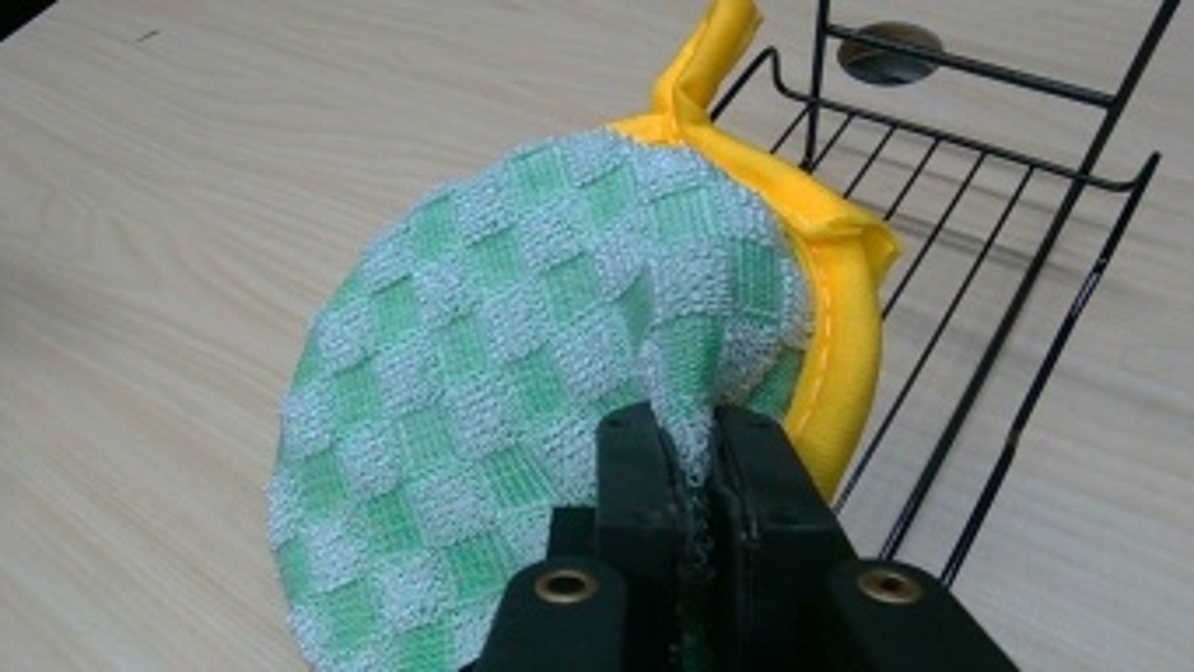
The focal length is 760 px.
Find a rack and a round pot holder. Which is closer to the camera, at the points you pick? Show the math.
Rack: pixel (975, 278), depth: about 29.7 cm
Round pot holder: pixel (646, 267), depth: about 11.5 cm
Depths: 11.5 < 29.7
Answer: round pot holder
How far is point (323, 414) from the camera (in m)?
0.151
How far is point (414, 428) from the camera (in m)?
0.136
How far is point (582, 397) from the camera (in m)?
0.118
